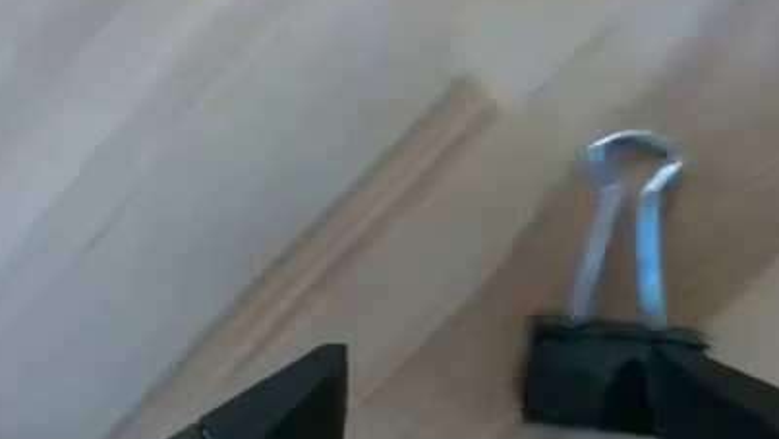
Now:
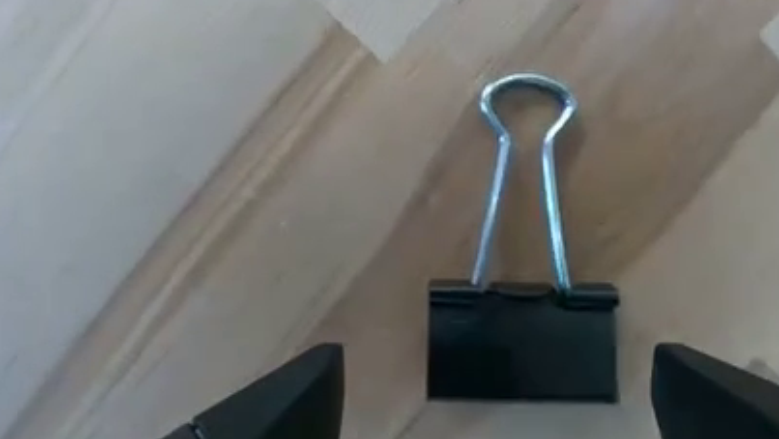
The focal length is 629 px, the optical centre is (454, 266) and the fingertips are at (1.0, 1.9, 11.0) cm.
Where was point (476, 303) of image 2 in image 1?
[571, 335]
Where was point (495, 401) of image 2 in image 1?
[583, 429]
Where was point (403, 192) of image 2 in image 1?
[512, 230]
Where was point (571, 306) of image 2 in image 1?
[661, 345]
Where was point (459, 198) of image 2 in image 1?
[562, 241]
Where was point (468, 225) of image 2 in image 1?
[570, 266]
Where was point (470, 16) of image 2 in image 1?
[588, 76]
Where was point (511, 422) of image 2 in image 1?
out of view
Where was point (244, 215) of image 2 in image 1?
[368, 236]
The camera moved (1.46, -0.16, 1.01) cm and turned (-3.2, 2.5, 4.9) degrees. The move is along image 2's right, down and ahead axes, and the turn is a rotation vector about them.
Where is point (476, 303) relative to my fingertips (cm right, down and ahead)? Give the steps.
Same point in image 1: (571, 335)
Lens distortion: small
Without the rotation = (571, 335) rotated by (3.2, -2.5, -4.9) degrees = (546, 290)
Disparity in x = 546 - 476 = 70 px
Pixels from centre = 546 - 454 = 92 px
Depth = (focal length · move right - pixels from centre · move ahead) / disparity = (629 · 1.46 - 92 · 1.01) / 70 = (918.34 - 92.92) / 70 = 825.42 / 70 = 11.8 cm
Right of the camera = (x - centre x) · depth / focal length = (476 - 454) · 11.8 / 629 = 0.4 cm
Down from the camera = (y - centre y) · depth / focal length = (303 - 266) · 11.8 / 629 = 0.7 cm
From the fingertips = (right, down, depth) - fingertips = (0.4, 0.7, 11.8) - (1.0, 1.9, 11.0) = (-0.6, -1.2, 0.8) cm
Between the fingers? maybe
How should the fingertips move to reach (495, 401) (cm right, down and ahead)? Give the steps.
Same point in image 1: (583, 429)
Lens distortion: small
Without the rotation = (583, 429) rotated by (3.2, -2.5, -4.9) degrees = (565, 381)
Disparity in x = 565 - 495 = 70 px
Pixels from centre = 565 - 454 = 111 px
Depth = (focal length · move right - pixels from centre · move ahead) / disparity = (629 · 1.46 - 111 · 1.01) / 70 = (918.34 - 112.11) / 70 = 806.23 / 70 = 11.5 cm
Right of the camera = (x - centre x) · depth / focal length = (495 - 454) · 11.5 / 629 = 0.7 cm
Down from the camera = (y - centre y) · depth / focal length = (401 - 266) · 11.5 / 629 = 2.5 cm
From the fingertips = (right, down, depth) - fingertips = (0.7, 2.5, 11.5) - (1.0, 1.9, 11.0) = (-0.3, 0.6, 0.5) cm
Between the fingers? yes
